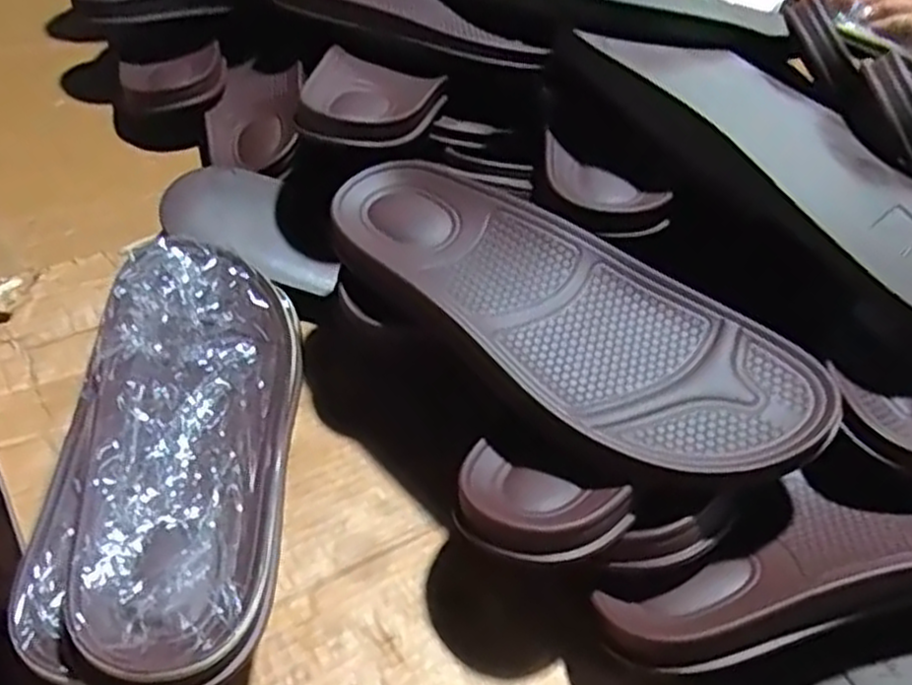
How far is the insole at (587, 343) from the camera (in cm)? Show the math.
Opposite edges: (331, 201), (812, 457)
Actual size ≈ 26.5 cm
Size in the image = √((812 − 331)² + (457 − 201)²) = 545 px
Focal length ≈ 780 px
Distance = focal length × actual size ÷ size in the image = 780 × 26.5 ÷ 545 = 37.9 cm
